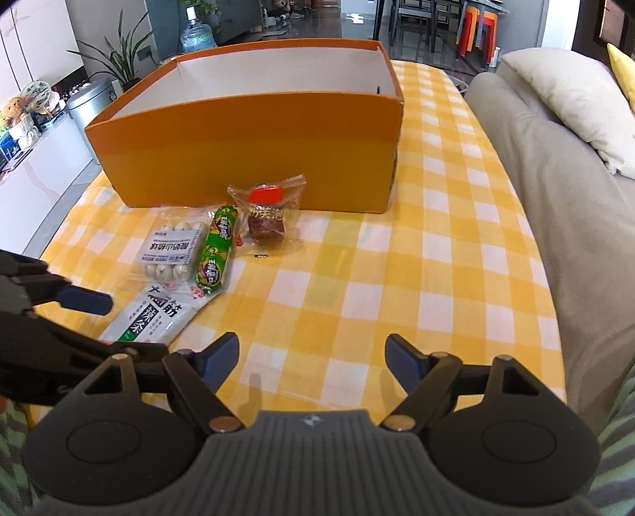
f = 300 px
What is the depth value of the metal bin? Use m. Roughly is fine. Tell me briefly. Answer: 0.88 m.
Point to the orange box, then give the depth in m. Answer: [246, 158], 0.23 m
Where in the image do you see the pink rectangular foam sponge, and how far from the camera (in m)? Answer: I don't see the pink rectangular foam sponge anywhere in the frame.
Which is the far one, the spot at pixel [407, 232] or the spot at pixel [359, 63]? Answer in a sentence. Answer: The spot at pixel [359, 63] is deeper.
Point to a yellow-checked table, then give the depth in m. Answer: [417, 258], 0.23 m
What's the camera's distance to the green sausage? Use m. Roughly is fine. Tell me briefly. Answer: 0.22 m.
